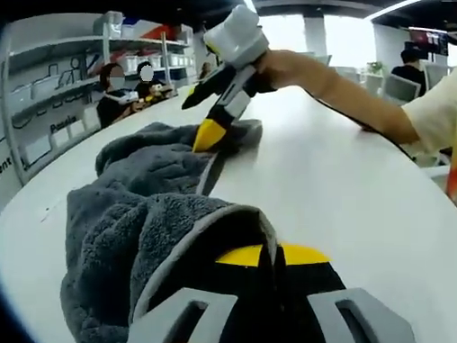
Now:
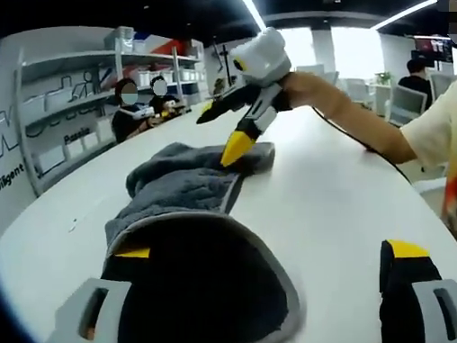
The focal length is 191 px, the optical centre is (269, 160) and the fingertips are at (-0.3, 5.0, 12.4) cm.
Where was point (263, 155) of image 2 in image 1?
[249, 129]
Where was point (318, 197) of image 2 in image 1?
[313, 178]
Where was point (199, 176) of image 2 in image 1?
[171, 152]
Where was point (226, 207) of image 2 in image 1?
[204, 188]
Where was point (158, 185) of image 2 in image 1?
[126, 163]
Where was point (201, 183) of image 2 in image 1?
[174, 159]
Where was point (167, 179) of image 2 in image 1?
[136, 156]
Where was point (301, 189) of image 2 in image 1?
[293, 168]
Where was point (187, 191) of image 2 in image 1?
[155, 169]
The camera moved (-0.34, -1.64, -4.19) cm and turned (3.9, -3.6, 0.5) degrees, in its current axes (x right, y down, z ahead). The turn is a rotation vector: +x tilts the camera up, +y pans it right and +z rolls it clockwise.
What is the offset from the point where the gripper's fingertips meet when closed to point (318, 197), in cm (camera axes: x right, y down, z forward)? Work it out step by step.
Match in image 1: (313, 178)
Lens distortion: small
Without the rotation = (313, 178) rotated by (-3.9, 3.6, -0.5) degrees = (327, 191)
Shift in x = 327 - 318 = 9 px, too small to triangulate
Estimated depth ≈ 24.6 cm
Right of the camera ≈ 6.6 cm
Down from the camera ≈ 5.0 cm
From the fingertips = (right, down, depth) - fingertips = (6.6, 5.0, 24.6) - (-0.3, 5.0, 12.4) = (6.9, 0.0, 12.2) cm
Would the fingertips close on that exact spot? no
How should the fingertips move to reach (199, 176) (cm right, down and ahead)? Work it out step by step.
Match in image 1: (171, 152)
Lens distortion: too large to triangulate
Estimated depth ≈ 25.0 cm
Right of the camera ≈ -9.7 cm
Down from the camera ≈ 2.3 cm
From the fingertips = (right, down, depth) - fingertips = (-9.7, 2.3, 25.0) - (-0.3, 5.0, 12.4) = (-9.4, -2.7, 12.6) cm
Would the fingertips close on that exact spot? no
